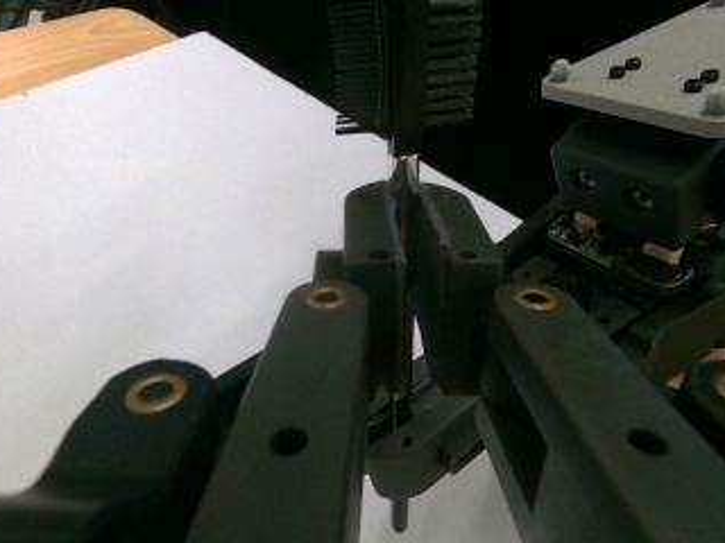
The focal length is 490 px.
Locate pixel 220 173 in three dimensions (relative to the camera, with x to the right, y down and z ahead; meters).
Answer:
(-0.106, -0.074, 0.371)

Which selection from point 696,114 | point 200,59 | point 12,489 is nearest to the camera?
point 696,114

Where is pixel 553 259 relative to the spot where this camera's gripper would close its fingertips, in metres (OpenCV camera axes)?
(0.063, 0.000, 0.072)

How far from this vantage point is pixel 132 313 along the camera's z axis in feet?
0.895

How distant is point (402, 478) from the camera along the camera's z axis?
13.0 cm

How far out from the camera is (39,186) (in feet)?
1.017

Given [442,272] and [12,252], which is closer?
[442,272]

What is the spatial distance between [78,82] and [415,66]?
390mm

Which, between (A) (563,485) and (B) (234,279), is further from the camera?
(B) (234,279)

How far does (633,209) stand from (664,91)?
1.37 inches

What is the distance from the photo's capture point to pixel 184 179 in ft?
1.161

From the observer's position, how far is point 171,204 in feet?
1.098

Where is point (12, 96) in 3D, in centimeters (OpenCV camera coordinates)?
(-27.0, -13.5, 38.2)

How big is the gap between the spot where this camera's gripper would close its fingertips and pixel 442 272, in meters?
0.022

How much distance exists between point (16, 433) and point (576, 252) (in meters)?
0.245

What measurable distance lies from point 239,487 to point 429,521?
0.233m

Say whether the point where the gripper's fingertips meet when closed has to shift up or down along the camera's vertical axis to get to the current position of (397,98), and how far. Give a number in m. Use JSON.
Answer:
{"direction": "up", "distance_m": 0.030}

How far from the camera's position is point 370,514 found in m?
0.242

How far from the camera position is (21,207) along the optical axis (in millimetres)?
296

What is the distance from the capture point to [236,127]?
16.29 inches

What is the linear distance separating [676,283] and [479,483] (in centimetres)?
17.2

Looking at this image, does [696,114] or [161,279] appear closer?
[696,114]

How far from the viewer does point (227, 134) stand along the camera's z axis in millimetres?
405

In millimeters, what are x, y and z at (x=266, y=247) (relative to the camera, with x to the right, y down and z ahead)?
(-65, -16, 337)

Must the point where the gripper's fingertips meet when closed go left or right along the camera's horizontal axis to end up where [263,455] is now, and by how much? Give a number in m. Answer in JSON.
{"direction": "left", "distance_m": 0.018}

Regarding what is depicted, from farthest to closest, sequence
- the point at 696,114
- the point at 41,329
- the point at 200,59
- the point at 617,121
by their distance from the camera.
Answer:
the point at 200,59, the point at 41,329, the point at 617,121, the point at 696,114

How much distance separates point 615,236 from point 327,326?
0.442 feet
